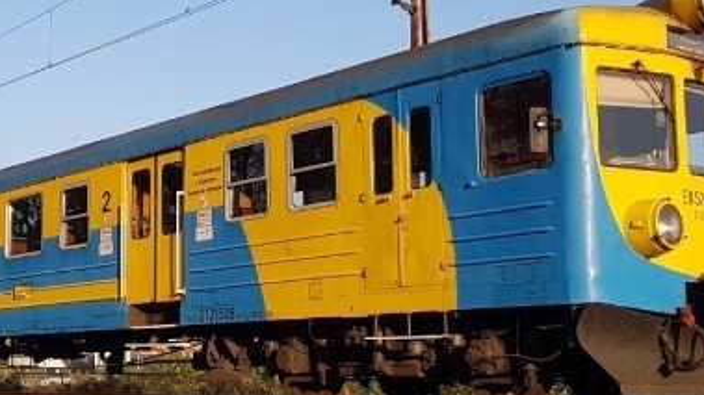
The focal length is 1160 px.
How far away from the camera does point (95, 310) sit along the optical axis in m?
13.4

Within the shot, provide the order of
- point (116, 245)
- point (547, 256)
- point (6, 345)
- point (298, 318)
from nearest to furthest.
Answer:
point (547, 256) < point (298, 318) < point (116, 245) < point (6, 345)

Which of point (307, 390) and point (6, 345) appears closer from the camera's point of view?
point (307, 390)

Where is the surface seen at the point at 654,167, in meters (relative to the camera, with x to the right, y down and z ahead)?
(2.34, -0.23, 9.53)

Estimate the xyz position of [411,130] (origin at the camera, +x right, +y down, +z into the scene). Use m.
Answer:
(0.49, -0.57, 10.09)

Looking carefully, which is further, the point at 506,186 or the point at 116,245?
the point at 116,245

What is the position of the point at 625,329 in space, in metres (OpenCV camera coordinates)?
(2.06, 1.01, 9.21)

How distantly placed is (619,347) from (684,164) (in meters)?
1.63

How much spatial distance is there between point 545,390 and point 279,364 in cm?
272

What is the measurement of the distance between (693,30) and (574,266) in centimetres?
265

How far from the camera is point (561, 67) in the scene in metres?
9.23

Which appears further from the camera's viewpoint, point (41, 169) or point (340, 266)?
point (41, 169)

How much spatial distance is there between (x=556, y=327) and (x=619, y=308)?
0.49 m

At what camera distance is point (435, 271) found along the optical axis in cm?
970

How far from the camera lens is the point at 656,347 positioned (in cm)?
936

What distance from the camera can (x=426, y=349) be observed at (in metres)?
10.2

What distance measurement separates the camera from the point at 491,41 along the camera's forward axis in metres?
9.72

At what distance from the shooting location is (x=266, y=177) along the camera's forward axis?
11.3 meters

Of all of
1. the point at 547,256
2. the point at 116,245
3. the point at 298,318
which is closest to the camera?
the point at 547,256

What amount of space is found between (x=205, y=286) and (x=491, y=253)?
3621 millimetres

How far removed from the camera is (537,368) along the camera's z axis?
31.8ft

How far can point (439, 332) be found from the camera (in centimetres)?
1011

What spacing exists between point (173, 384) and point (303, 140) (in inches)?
501
